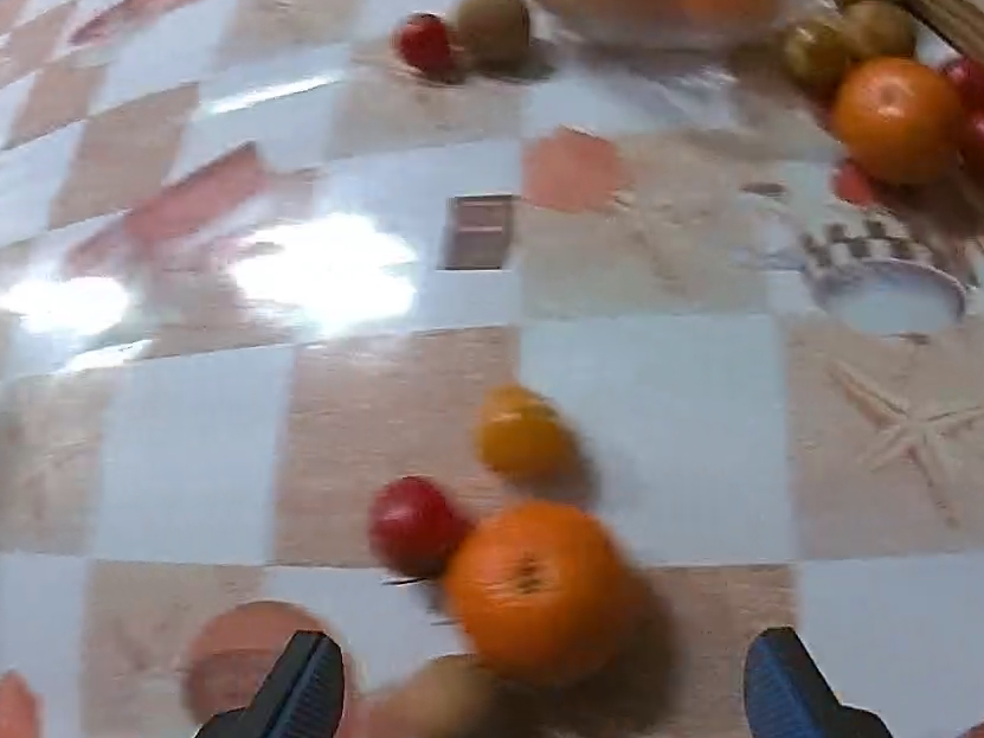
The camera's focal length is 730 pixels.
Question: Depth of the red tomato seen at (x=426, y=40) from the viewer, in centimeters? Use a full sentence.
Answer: Relative to the camera, the red tomato seen at (x=426, y=40) sits at a depth of 20.8 cm.

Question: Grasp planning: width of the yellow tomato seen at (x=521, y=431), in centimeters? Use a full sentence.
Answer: The width of the yellow tomato seen at (x=521, y=431) is 2.4 cm.

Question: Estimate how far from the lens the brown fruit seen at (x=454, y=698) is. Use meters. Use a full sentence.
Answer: The brown fruit seen at (x=454, y=698) is at a depth of 0.141 m.

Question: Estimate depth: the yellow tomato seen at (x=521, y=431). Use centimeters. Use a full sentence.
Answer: In this image, the depth of the yellow tomato seen at (x=521, y=431) is roughly 16.1 cm.

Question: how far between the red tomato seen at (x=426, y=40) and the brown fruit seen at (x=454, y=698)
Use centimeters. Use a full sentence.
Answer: The Euclidean distance from the red tomato seen at (x=426, y=40) to the brown fruit seen at (x=454, y=698) measures 19.7 cm.

